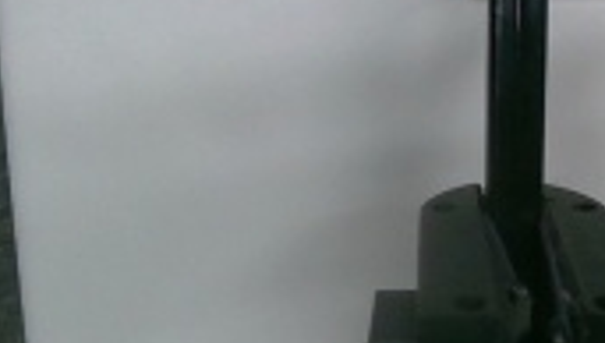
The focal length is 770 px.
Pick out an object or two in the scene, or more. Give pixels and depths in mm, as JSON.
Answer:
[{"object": "white lid", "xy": [221, 44], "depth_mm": 177}]

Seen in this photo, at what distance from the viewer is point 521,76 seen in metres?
0.093

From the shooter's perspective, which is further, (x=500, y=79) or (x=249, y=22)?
(x=249, y=22)

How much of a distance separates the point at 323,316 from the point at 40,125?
3.05 inches

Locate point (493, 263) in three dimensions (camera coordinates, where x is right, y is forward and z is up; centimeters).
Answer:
(2.3, 8.8, -1.1)

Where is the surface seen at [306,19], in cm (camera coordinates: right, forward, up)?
(0.2, 17.3, 3.4)

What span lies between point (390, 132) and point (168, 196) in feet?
0.175

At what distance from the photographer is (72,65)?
0.181 meters

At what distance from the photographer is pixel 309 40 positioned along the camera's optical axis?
0.174m

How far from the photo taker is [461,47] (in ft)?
0.557

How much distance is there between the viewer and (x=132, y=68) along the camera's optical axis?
0.180 metres

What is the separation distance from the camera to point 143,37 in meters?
0.178

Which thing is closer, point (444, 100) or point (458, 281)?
point (458, 281)

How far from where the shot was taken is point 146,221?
0.609ft

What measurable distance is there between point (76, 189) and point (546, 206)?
0.118 meters

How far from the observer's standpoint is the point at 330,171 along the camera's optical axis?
7.03 inches

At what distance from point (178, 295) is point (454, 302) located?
0.118 meters
